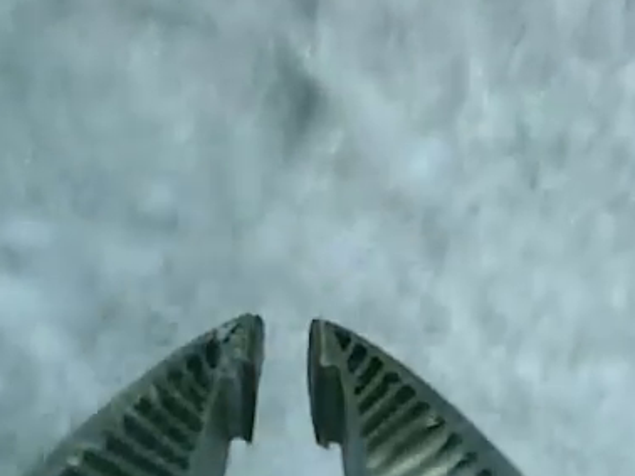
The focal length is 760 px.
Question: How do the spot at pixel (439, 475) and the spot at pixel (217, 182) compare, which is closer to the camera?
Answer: The spot at pixel (439, 475)

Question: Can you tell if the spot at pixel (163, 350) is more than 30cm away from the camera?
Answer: No

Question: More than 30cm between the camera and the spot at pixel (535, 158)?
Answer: No

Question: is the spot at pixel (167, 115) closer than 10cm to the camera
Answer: No

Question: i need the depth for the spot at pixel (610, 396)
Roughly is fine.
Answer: Approx. 15cm

